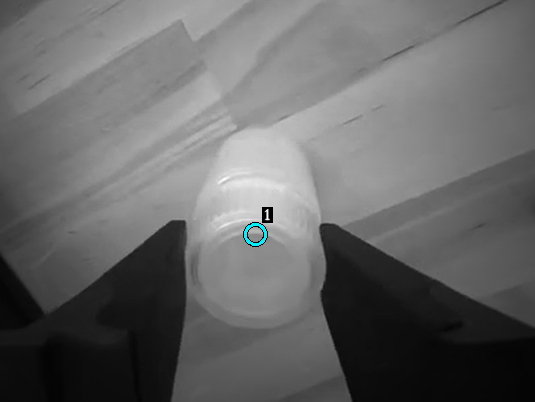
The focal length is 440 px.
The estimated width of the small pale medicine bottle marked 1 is 3.0 cm.
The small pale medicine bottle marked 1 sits 9.6 cm from the camera.
